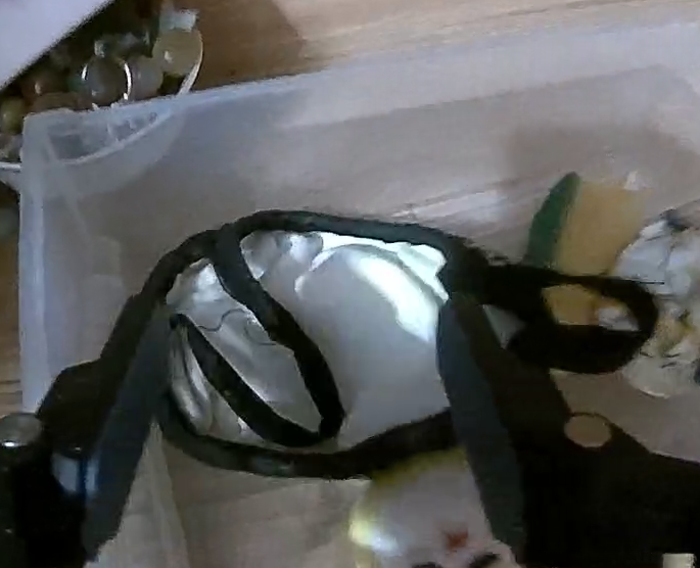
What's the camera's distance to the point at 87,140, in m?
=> 0.172
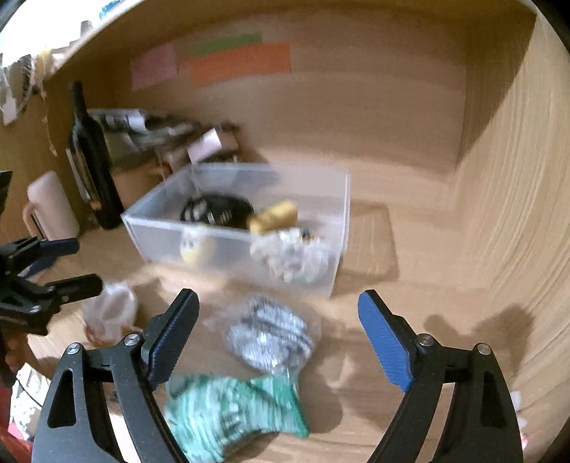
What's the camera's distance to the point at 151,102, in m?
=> 0.402
